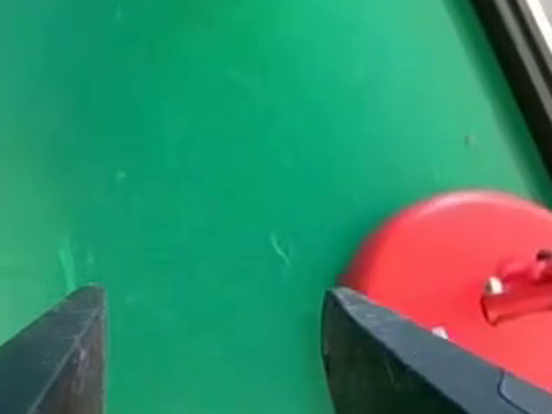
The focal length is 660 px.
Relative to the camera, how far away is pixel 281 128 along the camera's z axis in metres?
0.369

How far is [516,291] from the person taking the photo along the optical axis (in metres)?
0.300

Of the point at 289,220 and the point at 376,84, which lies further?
the point at 376,84

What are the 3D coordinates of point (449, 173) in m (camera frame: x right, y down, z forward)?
(0.095, -0.018, 0.386)

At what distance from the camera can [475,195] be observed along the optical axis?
359 millimetres

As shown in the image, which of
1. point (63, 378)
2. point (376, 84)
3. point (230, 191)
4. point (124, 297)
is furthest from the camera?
point (376, 84)

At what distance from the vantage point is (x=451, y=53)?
40.5 cm

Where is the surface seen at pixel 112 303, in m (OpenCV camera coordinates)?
(-0.083, 0.049, 0.325)

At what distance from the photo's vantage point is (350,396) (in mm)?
97

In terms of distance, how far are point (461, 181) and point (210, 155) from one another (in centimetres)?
14.2

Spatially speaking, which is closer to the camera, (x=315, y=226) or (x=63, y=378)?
(x=63, y=378)

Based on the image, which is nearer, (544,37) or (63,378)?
(63,378)

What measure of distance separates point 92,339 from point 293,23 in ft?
1.064

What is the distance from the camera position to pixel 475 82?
0.404 meters

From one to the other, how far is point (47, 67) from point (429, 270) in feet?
0.739

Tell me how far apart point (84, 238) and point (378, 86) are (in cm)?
18.7

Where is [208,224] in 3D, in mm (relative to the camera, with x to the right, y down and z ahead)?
(-36, 9, 347)

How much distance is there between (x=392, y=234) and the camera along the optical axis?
34.6 cm

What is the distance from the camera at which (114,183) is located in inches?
13.35

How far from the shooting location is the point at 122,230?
335mm

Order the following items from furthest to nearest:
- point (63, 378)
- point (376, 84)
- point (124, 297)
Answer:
point (376, 84)
point (124, 297)
point (63, 378)

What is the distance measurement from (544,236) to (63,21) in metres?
0.278

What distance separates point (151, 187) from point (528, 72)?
222 millimetres
